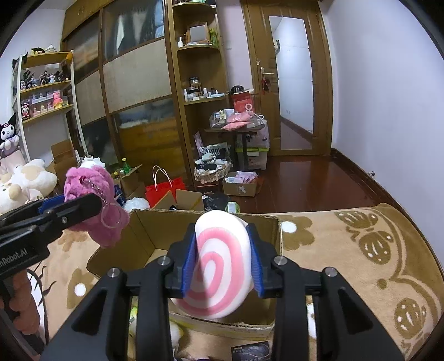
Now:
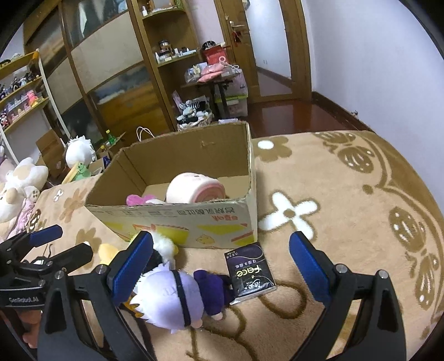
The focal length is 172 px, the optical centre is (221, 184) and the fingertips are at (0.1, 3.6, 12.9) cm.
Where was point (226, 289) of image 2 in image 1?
out of view
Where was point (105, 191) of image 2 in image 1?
[112, 254]
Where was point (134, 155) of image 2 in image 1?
[147, 219]
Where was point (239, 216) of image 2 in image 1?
[259, 333]
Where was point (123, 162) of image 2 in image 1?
[133, 223]
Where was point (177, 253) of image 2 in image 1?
[182, 336]
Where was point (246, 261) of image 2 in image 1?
[252, 358]
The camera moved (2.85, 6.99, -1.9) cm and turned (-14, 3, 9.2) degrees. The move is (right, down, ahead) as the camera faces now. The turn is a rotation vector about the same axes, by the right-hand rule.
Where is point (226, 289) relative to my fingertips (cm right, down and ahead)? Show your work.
Same point in image 1: out of view, so can't triangulate
Depth by eye ≈ 16.2 cm
Right of the camera ≈ 0.5 cm
Down from the camera ≈ 11.4 cm
Offset = (right, down, depth) - fingertips = (0.5, 11.4, 16.2) - (0.1, 3.6, 12.9) = (0.4, 7.8, 3.3) cm
Between the fingers? no
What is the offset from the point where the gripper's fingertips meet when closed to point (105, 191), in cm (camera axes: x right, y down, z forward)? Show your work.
Same point in image 1: (112, 254)
Lens distortion: too large to triangulate
Depth by eye ≈ 24.3 cm
Right of the camera ≈ -19.6 cm
Down from the camera ≈ 1.2 cm
Offset = (right, down, depth) - fingertips = (-19.6, 1.2, 24.3) - (0.1, 3.6, 12.9) = (-19.7, -2.4, 11.4) cm
Between the fingers? no
